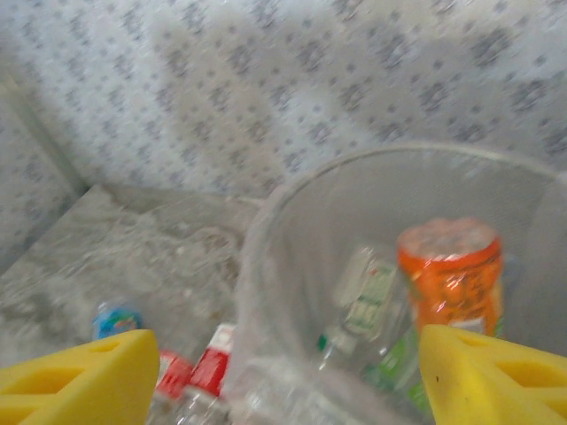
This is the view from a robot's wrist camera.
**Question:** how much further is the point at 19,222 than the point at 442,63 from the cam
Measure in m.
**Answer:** Roughly 0.332 meters.

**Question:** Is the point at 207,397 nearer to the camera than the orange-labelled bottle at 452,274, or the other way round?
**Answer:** Looks like the orange-labelled bottle at 452,274.

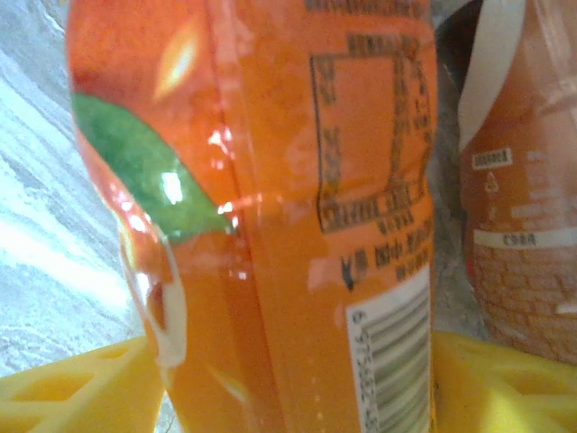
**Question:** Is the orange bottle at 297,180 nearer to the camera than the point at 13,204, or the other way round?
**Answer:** Looks like the orange bottle at 297,180.

